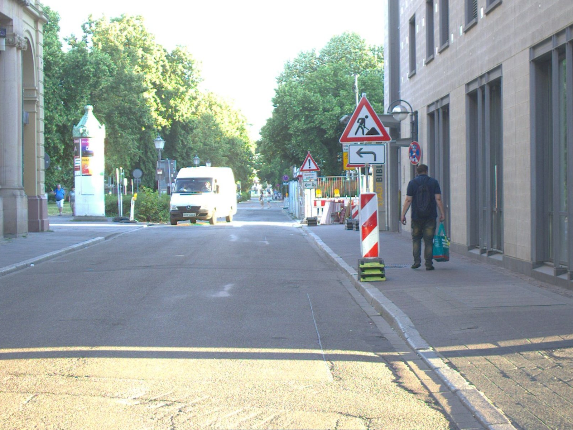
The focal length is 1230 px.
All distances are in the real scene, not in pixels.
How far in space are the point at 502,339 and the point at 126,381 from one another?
4104mm

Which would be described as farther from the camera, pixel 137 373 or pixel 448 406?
pixel 137 373

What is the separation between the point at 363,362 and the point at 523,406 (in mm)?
2670

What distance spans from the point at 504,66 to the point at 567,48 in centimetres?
457

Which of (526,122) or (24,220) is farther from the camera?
(24,220)

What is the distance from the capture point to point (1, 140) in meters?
32.8

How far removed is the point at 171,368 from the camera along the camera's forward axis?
34.7 ft

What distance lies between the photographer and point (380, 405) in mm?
9017

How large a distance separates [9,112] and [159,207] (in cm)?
2333

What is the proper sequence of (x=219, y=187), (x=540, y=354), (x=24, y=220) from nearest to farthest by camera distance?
1. (x=540, y=354)
2. (x=24, y=220)
3. (x=219, y=187)

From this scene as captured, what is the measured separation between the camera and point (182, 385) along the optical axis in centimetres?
972

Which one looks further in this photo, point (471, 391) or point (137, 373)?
point (137, 373)

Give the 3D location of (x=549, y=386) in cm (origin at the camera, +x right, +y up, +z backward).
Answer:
(204, -132, -954)

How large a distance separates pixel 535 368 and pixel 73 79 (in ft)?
231

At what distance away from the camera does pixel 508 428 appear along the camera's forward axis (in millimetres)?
7925

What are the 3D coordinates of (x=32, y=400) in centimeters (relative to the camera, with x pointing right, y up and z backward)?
(-186, -135, -899)

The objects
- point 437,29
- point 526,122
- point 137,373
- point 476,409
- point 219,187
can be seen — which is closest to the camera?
point 476,409

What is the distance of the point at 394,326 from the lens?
14285mm

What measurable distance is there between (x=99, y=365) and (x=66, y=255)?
18.3 m

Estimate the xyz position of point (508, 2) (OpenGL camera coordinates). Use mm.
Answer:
(3928, 3737, -21752)

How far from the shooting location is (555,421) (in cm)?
802

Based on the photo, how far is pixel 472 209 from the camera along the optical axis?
2508cm

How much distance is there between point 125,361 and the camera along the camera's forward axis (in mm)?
11064
